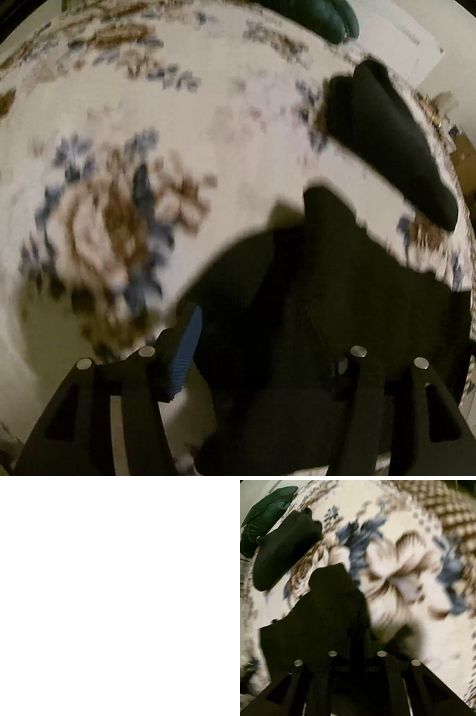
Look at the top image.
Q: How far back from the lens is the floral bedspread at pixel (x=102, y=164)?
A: Approximately 18.7 cm
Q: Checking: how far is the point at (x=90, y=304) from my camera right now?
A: Approximately 14.8 cm
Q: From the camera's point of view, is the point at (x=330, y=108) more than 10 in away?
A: Yes
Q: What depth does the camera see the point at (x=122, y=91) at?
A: Approximately 22.2 cm
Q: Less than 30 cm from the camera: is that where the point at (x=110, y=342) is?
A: Yes
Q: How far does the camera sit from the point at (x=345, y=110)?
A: Approximately 28.0 cm
